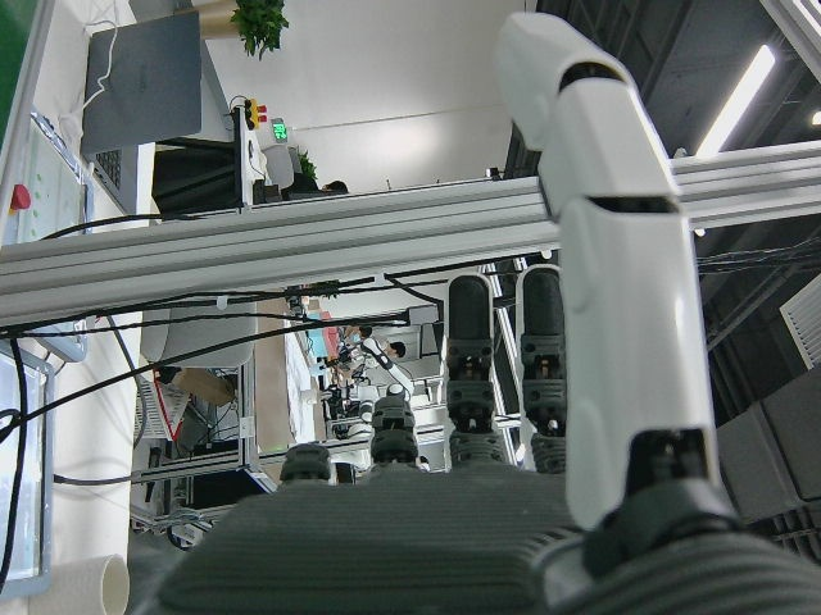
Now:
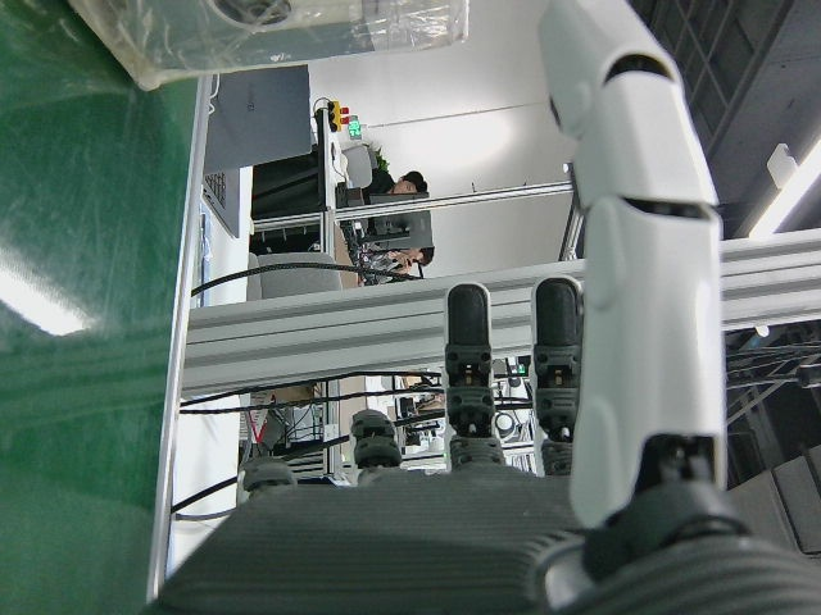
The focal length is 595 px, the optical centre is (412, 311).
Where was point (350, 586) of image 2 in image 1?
on the gripper
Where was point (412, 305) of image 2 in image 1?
[243, 233]
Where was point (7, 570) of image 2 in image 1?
out of view
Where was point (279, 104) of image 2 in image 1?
[170, 86]
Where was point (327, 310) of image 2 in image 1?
[166, 239]
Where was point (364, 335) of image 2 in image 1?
[199, 259]
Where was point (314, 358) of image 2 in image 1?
[153, 280]
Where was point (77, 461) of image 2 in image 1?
out of view
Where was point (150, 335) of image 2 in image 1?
out of view
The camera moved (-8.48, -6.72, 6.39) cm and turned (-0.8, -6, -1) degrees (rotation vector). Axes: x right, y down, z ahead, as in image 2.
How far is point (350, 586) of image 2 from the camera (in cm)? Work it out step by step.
Same point in image 1: it moves with the camera, so can't triangulate
Depth ≈ 7.9 cm
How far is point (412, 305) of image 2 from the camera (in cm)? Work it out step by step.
Same point in image 1: (243, 233)
Lens distortion: small
Corrected for the turn = (243, 233) rotated by (0.8, 6, 1) degrees = (310, 224)
Disparity in x = 310 − 412 = -102 px
Pixels from centre = 310 − 412 = -102 px
Depth = (focal length × move right − pixels from centre × move ahead) ÷ disparity = (595 × (-8.48) − (-102) × 6.39) ÷ (-102) = (-5045.6 − (-651.78)) ÷ (-102) = -4393.82 ÷ (-102) = 43.1 cm
